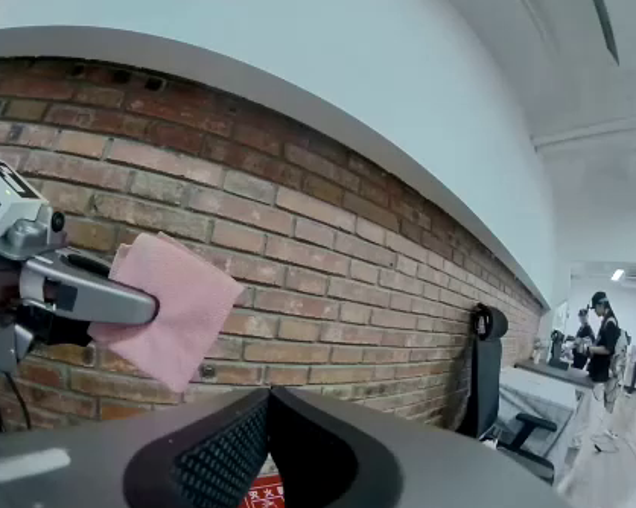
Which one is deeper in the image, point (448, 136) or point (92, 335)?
Point (448, 136).
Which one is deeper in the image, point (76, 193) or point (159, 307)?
Point (76, 193).
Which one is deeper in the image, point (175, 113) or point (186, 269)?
Point (175, 113).
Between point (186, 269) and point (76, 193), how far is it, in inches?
About 15.5 inches.
